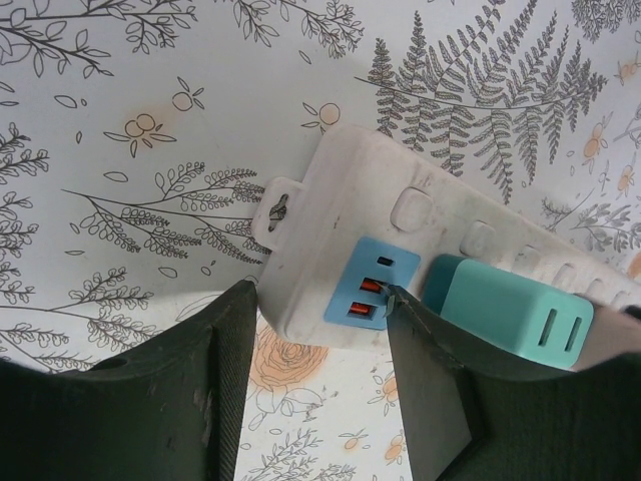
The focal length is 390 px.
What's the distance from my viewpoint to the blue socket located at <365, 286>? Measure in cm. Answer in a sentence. The blue socket located at <365, 286> has a depth from the camera of 14.3 cm.
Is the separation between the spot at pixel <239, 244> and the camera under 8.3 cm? No.
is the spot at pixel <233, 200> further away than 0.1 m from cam Yes.
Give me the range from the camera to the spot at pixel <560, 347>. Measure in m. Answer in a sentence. The spot at pixel <560, 347> appears at a camera distance of 0.131 m.
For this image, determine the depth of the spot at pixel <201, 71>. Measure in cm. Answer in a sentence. The spot at pixel <201, 71> lies at roughly 12.0 cm from the camera.
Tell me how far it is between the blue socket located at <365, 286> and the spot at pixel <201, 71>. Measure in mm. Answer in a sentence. Between the blue socket located at <365, 286> and the spot at pixel <201, 71>, the distance is 90 mm.
